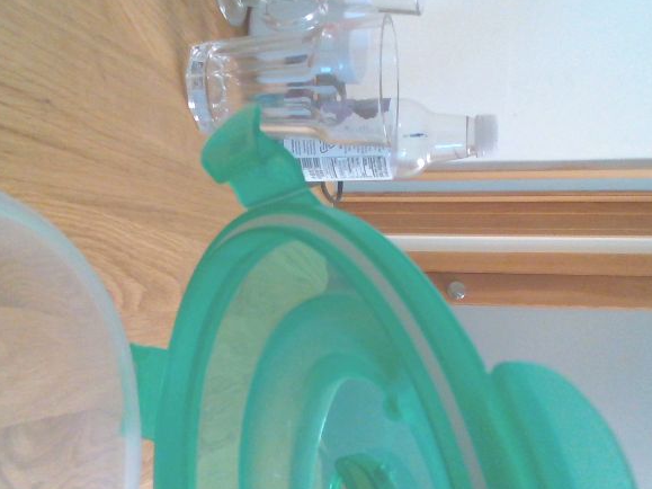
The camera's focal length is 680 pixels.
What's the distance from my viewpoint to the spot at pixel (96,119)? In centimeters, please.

Roughly 35.8 centimeters from the viewpoint.

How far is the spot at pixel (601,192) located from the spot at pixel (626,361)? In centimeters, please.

They're about 74.9 centimeters apart.

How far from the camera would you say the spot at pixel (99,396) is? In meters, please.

Roughly 0.360 meters.

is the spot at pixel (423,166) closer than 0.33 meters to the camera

no

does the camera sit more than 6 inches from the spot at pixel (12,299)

yes

